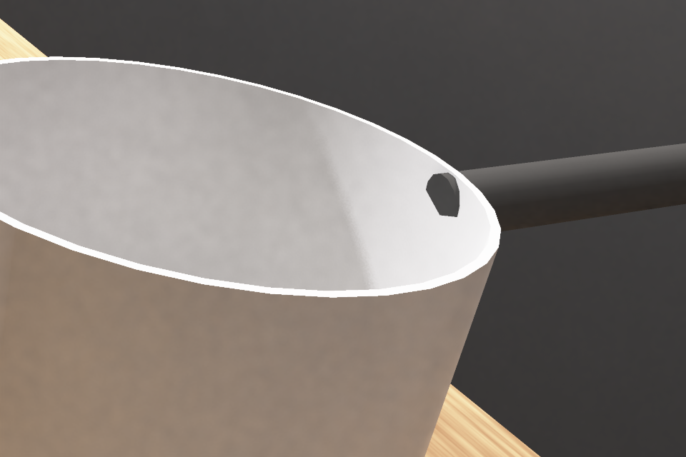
Prompt: What distance is the spot at pixel (x=96, y=58) from the camera at?
[A] 84.5 centimeters [B] 56.8 centimeters [C] 38.1 centimeters
Response: [C]

Prompt: Tell me the distance from the camera to the spot at pixel (x=279, y=55).
[A] 206.9 centimeters [B] 26.9 centimeters [C] 104.8 centimeters [D] 53.1 centimeters
Response: [C]

Prompt: So which is further, the spot at pixel (x=642, y=353) or the spot at pixel (x=85, y=416)?
[A] the spot at pixel (x=642, y=353) [B] the spot at pixel (x=85, y=416)
Response: [A]

